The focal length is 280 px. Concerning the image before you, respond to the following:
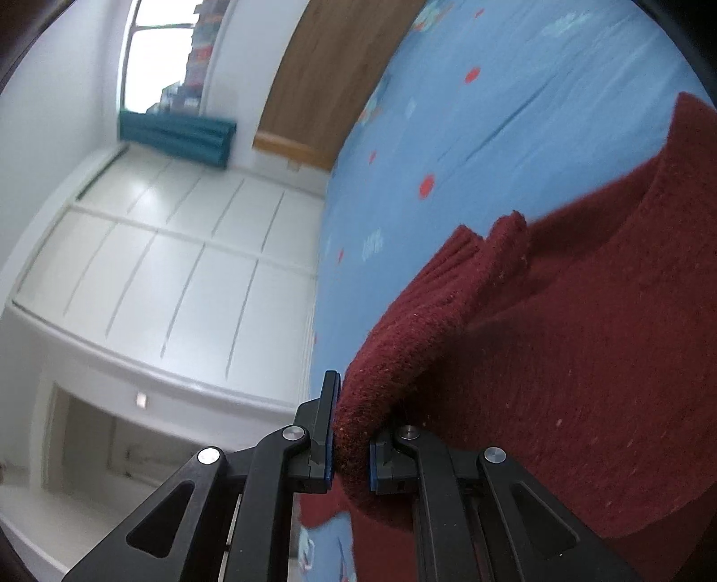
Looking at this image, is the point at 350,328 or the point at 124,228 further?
the point at 124,228

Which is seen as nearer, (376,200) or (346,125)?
(376,200)

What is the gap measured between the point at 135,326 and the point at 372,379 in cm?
126.4

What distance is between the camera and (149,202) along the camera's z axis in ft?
4.020

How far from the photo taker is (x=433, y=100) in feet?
1.491

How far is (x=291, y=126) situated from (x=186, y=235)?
846mm

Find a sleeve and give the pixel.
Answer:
(430, 313)

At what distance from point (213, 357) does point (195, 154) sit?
130.7 cm

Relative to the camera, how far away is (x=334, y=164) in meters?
1.502

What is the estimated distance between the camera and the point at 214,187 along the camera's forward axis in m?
1.512

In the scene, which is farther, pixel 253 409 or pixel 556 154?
pixel 253 409

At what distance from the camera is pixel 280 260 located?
146.5 centimetres

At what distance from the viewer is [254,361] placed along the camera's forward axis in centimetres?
112.8

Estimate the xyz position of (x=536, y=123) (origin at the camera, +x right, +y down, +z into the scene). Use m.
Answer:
(0.192, -0.191, 0.202)

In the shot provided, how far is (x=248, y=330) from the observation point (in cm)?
118.7

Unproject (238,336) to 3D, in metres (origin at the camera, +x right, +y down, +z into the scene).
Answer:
(-0.499, 0.139, 1.150)

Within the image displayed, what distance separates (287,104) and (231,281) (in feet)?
3.365

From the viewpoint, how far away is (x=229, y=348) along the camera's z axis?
1.103m
